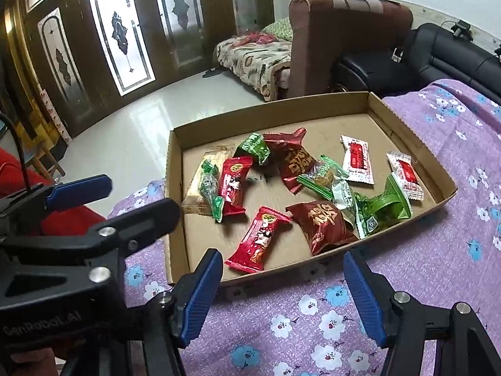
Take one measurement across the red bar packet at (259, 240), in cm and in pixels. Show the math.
Physical span ≈ 6.6 cm
Edge pixels: (240, 271), (278, 211)
Span in the image = √((278 − 240)² + (271 − 211)²) = 71 px
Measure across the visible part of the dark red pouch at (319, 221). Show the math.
Physical span ≈ 4.6 cm
Edge pixels: (308, 202), (335, 247)
Span in the image = √((335 − 308)² + (247 − 202)²) = 52 px
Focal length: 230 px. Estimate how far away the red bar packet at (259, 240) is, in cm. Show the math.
Depth = focal length × physical span / span in the image = 230 × 6.6 / 71 = 21.4 cm
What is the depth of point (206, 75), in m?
2.36
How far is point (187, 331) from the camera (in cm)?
6.2
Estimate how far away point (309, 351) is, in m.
0.15
